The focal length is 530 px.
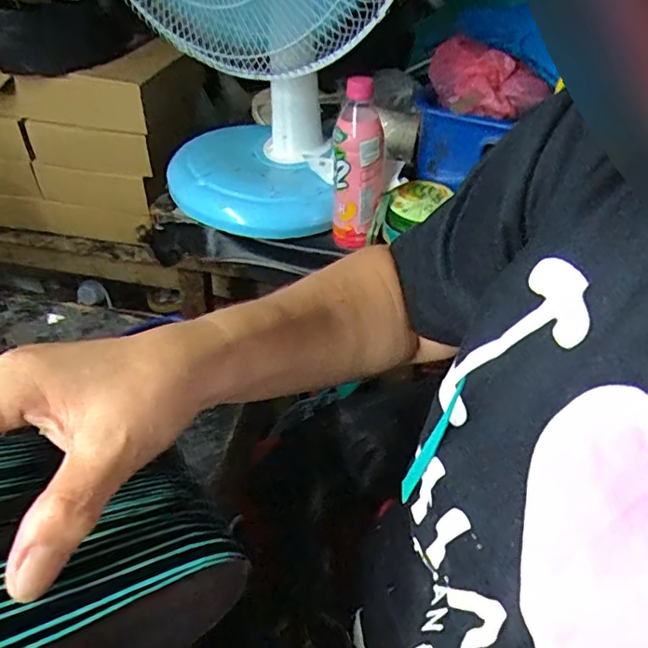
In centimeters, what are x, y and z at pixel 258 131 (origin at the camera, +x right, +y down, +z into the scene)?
(-10.5, -30.7, 83.8)

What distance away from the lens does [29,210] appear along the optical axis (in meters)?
1.001

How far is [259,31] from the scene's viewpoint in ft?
1.806

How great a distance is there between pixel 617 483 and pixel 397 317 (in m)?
0.192

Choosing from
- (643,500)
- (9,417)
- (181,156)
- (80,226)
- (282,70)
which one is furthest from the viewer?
(80,226)

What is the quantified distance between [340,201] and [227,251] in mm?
178

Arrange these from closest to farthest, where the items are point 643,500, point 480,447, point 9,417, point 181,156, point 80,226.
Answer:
point 643,500 → point 9,417 → point 480,447 → point 181,156 → point 80,226

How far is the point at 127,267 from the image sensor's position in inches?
41.28

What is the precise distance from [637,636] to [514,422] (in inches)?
3.07

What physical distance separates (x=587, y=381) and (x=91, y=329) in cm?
38.8

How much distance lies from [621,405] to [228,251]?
62.2 cm

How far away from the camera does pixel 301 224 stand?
0.712 m

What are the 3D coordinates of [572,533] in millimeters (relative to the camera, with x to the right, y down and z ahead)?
(89, 75, 188)

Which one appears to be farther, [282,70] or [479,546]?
[282,70]

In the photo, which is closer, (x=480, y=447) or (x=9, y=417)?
(x=9, y=417)

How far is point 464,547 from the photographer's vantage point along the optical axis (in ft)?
0.786

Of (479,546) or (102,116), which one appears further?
(102,116)

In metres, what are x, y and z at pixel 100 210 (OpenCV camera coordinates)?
(-0.407, -0.205, 0.954)

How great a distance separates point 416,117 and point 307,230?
0.776ft

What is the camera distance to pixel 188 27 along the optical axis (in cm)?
61.7

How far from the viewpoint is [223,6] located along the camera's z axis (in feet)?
1.753

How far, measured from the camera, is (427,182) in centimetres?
71.0

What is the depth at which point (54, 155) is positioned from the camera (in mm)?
912
